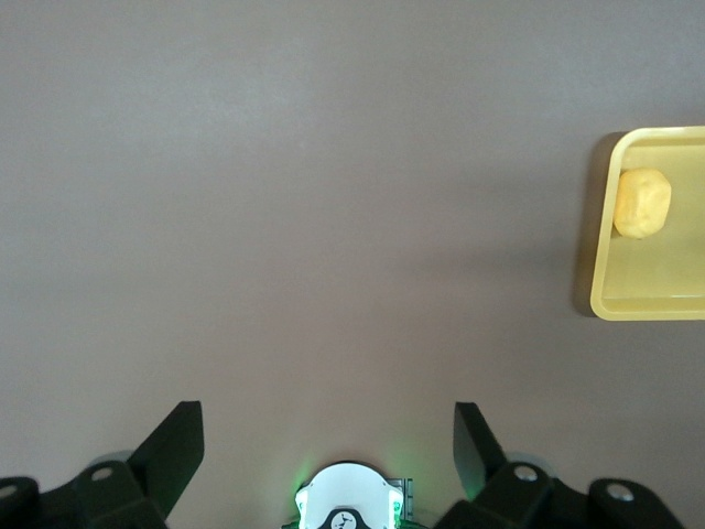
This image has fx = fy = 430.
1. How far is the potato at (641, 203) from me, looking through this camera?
528 mm.
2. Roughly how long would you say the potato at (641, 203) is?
88 mm or so.
